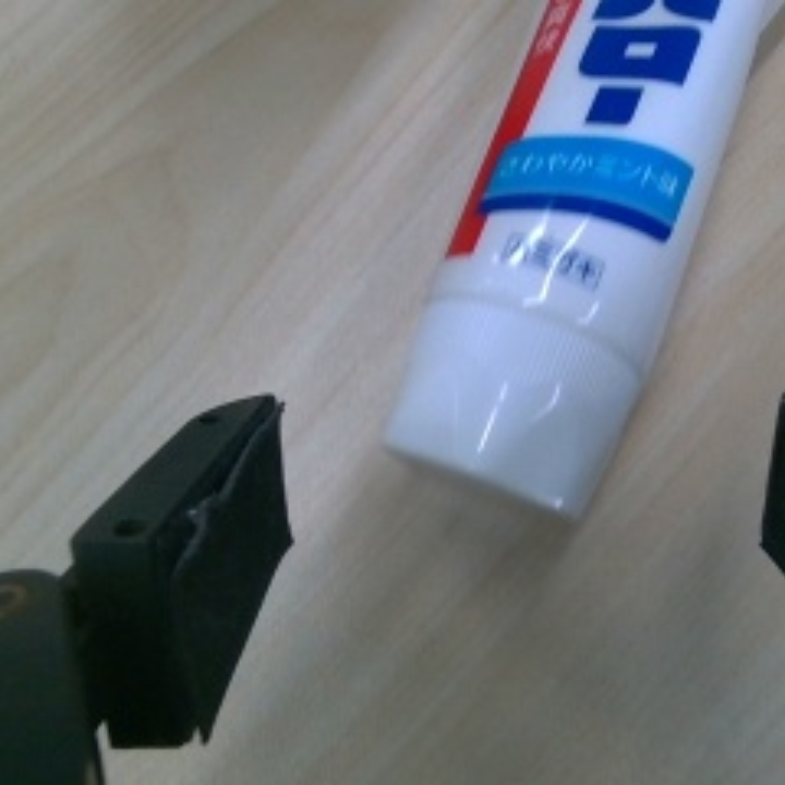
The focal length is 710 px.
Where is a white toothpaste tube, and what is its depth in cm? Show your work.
Pixel: (547, 315)
Opposite edges: (474, 187), (683, 264)
Apparent size = sqrt((683 - 474)^2 + (264 - 187)^2) = 223 px
Physical size: about 3.6 cm
Depth = focal length * physical size / apparent size = 710 * 3.6 / 223 = 11.5 cm
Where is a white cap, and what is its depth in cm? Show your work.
Pixel: (518, 397)
Opposite edges: (414, 363), (616, 438)
Apparent size = sqrt((616 - 414)^2 + (438 - 363)^2) = 215 px
Physical size: about 3.3 cm
Depth = focal length * physical size / apparent size = 710 * 3.3 / 215 = 10.9 cm
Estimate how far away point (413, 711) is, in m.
0.138
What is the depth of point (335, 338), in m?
0.146
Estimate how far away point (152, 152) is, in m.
0.150
